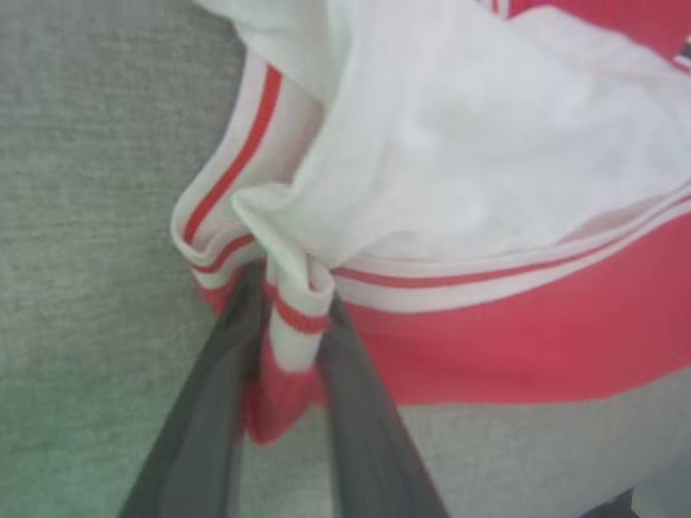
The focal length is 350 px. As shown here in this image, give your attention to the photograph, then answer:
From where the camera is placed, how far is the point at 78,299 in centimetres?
6.8

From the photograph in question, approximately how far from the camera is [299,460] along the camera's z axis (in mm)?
103

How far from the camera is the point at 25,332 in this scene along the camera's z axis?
66 millimetres

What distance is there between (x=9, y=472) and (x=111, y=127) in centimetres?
8.2

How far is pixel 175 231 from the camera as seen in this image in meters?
0.07

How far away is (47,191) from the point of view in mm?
62

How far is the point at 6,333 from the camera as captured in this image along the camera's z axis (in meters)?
0.07

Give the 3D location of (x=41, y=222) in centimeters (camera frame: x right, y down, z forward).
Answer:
(-6.1, -0.7, 6.3)

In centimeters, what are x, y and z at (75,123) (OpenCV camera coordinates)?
(-5.3, -2.7, 6.2)

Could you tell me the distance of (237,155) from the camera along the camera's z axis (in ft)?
0.25

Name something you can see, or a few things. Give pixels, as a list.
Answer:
- garment (491,144)

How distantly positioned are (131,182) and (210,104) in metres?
0.02

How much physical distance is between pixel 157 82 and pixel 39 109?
0.076 ft

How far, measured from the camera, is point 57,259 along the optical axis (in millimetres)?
65
